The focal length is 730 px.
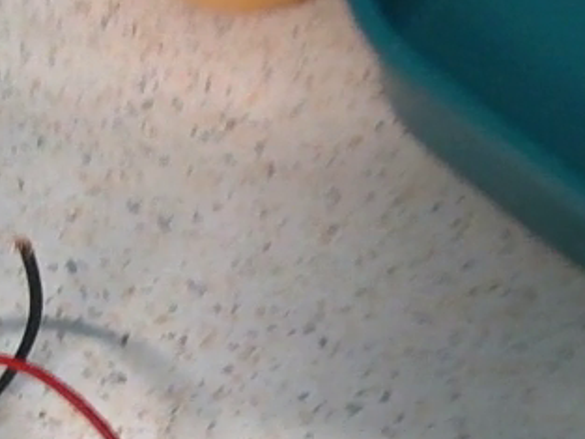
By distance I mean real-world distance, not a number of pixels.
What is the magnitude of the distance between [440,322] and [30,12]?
174 mm

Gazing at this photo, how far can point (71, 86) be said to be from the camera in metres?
0.251

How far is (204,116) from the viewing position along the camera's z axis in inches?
9.52

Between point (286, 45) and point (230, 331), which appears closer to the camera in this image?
point (230, 331)

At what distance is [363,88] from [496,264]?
2.79 inches

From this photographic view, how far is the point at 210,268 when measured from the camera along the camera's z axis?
0.225m

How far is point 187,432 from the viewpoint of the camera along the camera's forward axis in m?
0.209

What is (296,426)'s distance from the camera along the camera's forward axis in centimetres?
20.6

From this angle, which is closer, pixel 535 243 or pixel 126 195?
pixel 535 243

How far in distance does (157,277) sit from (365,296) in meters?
0.064

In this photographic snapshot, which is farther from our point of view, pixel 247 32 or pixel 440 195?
pixel 247 32

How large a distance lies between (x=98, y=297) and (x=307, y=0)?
0.119 metres

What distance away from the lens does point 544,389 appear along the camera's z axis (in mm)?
201

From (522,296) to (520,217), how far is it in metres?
0.025

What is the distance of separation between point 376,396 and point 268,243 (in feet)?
0.187

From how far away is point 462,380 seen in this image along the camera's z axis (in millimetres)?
205

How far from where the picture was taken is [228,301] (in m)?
0.221

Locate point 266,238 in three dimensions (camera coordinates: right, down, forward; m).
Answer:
(-0.008, 0.006, 0.226)

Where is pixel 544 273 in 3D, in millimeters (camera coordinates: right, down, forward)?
(75, 16, 212)

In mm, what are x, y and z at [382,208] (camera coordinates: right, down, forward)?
(28, -3, 225)

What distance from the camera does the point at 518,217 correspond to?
203mm
